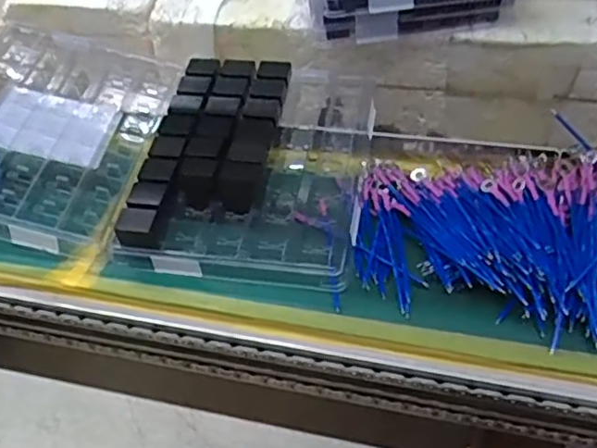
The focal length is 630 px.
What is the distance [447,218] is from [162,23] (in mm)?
345

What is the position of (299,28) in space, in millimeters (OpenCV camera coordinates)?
(1, -181, 586)

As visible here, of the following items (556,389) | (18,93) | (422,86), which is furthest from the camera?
(422,86)

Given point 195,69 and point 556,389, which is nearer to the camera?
point 556,389

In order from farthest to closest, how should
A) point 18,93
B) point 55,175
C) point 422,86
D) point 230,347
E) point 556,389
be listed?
point 422,86 > point 18,93 > point 55,175 > point 230,347 > point 556,389

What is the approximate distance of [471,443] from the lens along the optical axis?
1.477 feet

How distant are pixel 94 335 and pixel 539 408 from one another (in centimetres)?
30.1

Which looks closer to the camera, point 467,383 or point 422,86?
point 467,383

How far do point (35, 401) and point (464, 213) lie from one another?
372 mm

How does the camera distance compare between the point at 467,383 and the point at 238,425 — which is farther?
the point at 238,425

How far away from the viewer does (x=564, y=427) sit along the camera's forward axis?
1.293 feet

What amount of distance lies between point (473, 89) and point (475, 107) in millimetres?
20

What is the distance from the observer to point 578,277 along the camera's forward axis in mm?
410

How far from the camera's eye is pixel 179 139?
49.4 centimetres

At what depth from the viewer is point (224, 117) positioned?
0.504 m

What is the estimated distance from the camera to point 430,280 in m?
0.437

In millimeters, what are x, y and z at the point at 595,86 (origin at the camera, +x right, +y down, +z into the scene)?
(256, -119, 561)

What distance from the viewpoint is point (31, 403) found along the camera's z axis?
509 mm

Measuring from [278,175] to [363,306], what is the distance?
13.2 cm

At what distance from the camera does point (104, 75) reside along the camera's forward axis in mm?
571

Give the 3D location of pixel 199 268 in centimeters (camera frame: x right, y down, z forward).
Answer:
(-7.0, 3.2, 44.2)

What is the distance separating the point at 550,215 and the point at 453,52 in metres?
0.191

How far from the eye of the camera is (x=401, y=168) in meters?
0.527
